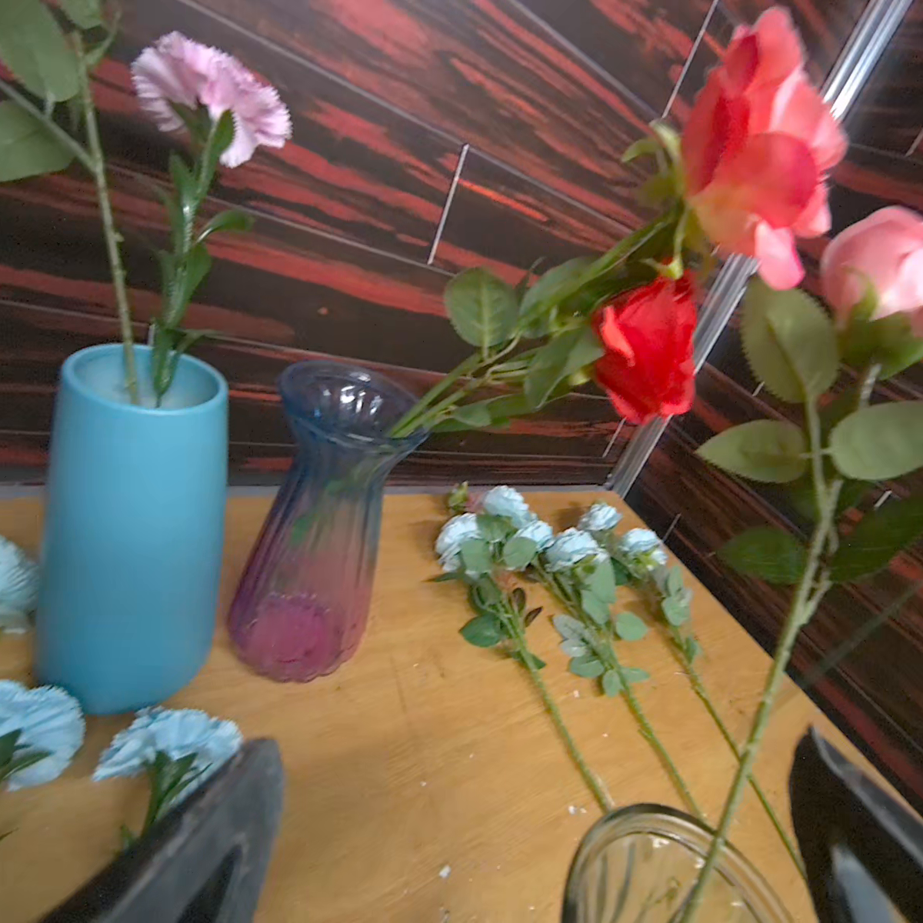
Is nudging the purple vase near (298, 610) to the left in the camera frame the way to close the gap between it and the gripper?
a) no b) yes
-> a) no
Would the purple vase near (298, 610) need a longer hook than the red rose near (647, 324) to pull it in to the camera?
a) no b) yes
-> b) yes
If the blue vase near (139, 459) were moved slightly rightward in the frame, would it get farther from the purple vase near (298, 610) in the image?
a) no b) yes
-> a) no
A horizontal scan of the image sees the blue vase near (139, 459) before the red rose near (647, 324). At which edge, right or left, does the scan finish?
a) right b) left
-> a) right
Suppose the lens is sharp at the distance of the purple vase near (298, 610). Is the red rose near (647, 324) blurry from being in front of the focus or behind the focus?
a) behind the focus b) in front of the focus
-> b) in front of the focus
